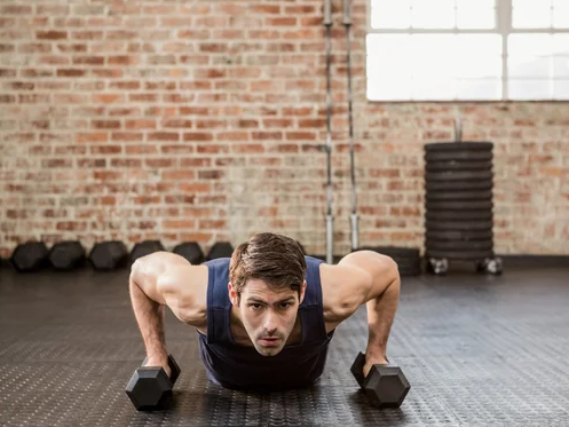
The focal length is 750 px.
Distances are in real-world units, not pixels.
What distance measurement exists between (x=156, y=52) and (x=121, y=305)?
231cm

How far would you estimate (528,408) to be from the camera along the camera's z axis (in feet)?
6.66

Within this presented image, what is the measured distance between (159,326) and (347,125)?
3568 millimetres

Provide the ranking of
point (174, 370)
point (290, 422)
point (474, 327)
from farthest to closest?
point (474, 327) → point (174, 370) → point (290, 422)

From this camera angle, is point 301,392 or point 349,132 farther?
point 349,132

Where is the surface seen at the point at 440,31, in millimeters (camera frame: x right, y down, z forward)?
(1142, -1335, 5494)

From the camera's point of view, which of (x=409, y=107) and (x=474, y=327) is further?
(x=409, y=107)

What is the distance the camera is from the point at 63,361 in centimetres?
264

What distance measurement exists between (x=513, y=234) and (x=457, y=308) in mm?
2028

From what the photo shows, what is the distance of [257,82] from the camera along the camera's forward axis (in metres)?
5.50

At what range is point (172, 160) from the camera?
217 inches

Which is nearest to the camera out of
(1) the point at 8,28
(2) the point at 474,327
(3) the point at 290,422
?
(3) the point at 290,422

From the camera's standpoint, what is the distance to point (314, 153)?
18.1 feet

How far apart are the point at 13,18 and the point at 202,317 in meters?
4.25

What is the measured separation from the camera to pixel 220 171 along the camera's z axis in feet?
18.1

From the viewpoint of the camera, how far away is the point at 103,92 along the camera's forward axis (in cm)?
548

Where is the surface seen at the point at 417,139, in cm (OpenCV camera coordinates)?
(98, -55, 553)

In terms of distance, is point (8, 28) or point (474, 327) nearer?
point (474, 327)

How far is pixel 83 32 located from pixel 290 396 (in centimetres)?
407

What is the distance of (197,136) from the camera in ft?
18.0

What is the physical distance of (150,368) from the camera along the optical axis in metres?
2.07

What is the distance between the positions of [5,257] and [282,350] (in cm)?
405

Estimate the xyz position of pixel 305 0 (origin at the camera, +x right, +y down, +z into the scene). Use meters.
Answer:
(0.15, -1.56, 5.48)
